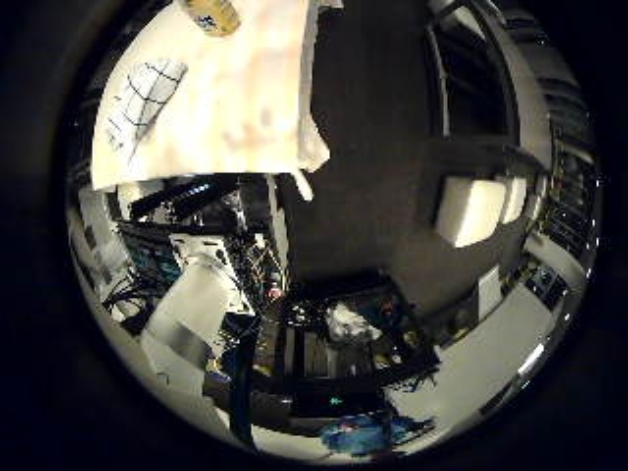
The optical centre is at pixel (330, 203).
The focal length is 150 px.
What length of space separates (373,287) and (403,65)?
1563mm

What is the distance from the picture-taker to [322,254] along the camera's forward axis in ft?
3.292

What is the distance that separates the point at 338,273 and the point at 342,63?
1.462 m

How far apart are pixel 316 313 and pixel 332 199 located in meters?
0.783

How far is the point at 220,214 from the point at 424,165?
125.7cm

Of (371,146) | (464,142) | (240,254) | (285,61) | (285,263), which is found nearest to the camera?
(285,61)

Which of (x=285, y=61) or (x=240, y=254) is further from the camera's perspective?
(x=240, y=254)

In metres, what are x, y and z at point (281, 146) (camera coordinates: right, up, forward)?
(-0.083, 0.076, 0.219)

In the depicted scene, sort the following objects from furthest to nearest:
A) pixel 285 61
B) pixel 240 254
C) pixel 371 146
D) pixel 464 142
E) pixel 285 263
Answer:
1. pixel 464 142
2. pixel 371 146
3. pixel 285 263
4. pixel 240 254
5. pixel 285 61

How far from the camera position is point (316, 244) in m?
0.976

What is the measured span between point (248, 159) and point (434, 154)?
1.181 meters

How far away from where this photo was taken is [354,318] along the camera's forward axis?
694 millimetres

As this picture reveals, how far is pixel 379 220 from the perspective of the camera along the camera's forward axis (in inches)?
39.72

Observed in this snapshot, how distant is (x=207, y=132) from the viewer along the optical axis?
0.192m

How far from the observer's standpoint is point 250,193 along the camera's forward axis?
1.814 feet

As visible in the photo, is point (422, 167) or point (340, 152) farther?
point (422, 167)

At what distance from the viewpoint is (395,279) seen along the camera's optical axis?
1202mm

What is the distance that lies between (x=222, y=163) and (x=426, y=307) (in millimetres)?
2512

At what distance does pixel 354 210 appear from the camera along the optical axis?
96.0 centimetres

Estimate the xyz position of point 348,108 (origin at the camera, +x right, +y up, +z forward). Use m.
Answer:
(0.079, 0.509, 0.806)

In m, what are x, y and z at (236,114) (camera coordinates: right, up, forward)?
(-0.159, 0.129, 0.194)

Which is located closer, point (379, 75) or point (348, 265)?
point (379, 75)

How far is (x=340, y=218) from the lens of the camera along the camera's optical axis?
95.7 centimetres
